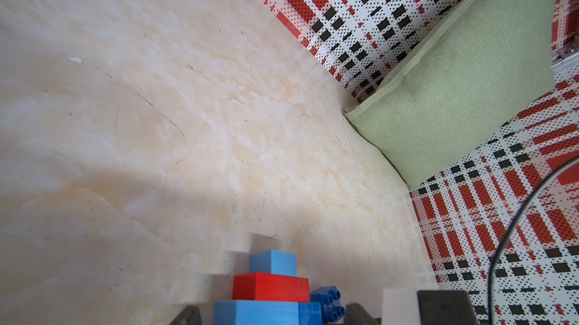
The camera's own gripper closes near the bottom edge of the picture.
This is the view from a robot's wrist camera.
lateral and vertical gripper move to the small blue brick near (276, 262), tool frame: Right 0.004 metres, down 0.048 metres
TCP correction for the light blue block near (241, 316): Left 0.021 metres, down 0.052 metres
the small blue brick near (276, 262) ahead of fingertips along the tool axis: 0.081 metres
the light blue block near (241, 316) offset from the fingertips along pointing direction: 0.036 metres
